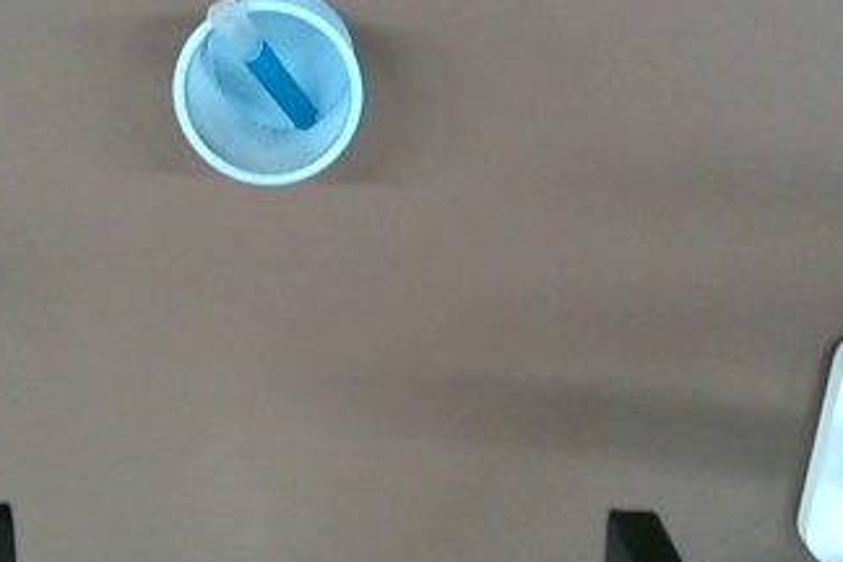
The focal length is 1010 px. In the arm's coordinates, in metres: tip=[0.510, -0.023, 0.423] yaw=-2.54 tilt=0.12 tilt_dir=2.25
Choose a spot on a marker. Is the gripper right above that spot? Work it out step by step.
Marker: pixel (274, 79)
Where the gripper would land: (349, 127)
Gap right in the image ~ -0.041 m
Gap up in the image ~ 0.016 m
Image right, in the arm's axes = (cos(yaw), sin(yaw)) = (cos(-2.54), sin(-2.54)) = (-0.824, -0.566)
Image up, in the arm's axes = (-sin(yaw), cos(yaw)) = (0.566, -0.824)
Move = gap right * image right + gap up * image up = -0.041 * (-0.824, -0.566) + 0.016 * (0.566, -0.824) = (0.043, 0.010) m
Goal = tip + move = (0.510, -0.023) + (0.043, 0.010) = (0.553, -0.013) m
Length of the move = sqrt(0.043**2 + 0.010**2) = 0.044 m
Lined up (within 0.02 m)? 0.044 >= 0.02, so no
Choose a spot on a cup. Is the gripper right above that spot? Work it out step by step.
Cup: pixel (329, 139)
Where the gripper would land: (349, 127)
Gap right in the image ~ -0.011 m
Gap up in the image ~ -0.008 m
Image right, in the arm's axes = (cos(yaw), sin(yaw)) = (cos(-2.54), sin(-2.54)) = (-0.824, -0.566)
Image up, in the arm's axes = (-sin(yaw), cos(yaw)) = (0.566, -0.824)
Move = gap right * image right + gap up * image up = -0.011 * (-0.824, -0.566) + (-0.008) * (0.566, -0.824) = (0.005, 0.013) m
Goal = tip + move = (0.510, -0.023) + (0.005, 0.013) = (0.515, -0.010) m
Length of the move = sqrt(0.005**2 + 0.013**2) = 0.014 m
Lined up (within 0.02 m)? 0.014 < 0.02, so yes
